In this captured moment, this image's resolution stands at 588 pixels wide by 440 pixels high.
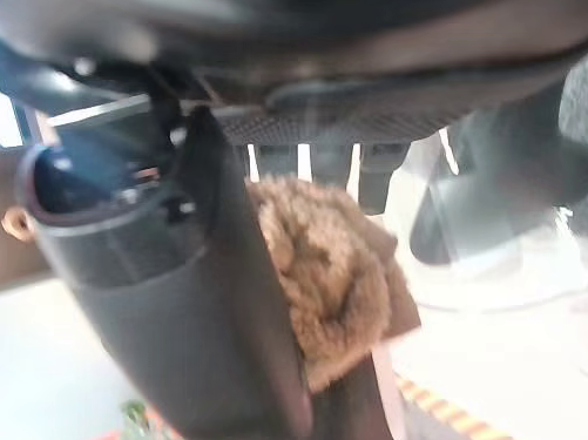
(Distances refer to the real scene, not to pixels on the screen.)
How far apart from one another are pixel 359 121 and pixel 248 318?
0.05 meters

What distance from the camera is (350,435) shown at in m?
0.14

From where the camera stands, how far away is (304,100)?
63mm

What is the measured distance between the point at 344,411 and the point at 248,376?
79mm

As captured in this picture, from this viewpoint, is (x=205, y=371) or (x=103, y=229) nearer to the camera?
(x=103, y=229)

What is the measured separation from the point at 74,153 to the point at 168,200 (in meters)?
0.02

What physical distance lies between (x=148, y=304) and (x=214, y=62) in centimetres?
4.0

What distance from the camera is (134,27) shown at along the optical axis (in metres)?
0.05

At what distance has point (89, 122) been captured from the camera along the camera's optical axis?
0.06 meters

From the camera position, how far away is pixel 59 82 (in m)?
0.06

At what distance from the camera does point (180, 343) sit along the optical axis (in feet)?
0.21

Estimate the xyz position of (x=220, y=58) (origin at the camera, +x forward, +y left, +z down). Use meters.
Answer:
(0.054, 0.011, -0.024)

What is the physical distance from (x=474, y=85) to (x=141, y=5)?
4.9cm

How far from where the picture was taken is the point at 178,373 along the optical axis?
6.9 cm

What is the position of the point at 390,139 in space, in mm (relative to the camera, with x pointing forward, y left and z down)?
(85, -23, -19)

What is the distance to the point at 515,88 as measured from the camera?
2.31 inches

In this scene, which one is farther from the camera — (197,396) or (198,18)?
(197,396)

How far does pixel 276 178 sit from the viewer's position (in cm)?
11.6

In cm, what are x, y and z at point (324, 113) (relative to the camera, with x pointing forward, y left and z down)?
(6.8, -0.6, -2.0)

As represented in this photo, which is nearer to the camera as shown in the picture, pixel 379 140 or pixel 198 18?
pixel 198 18
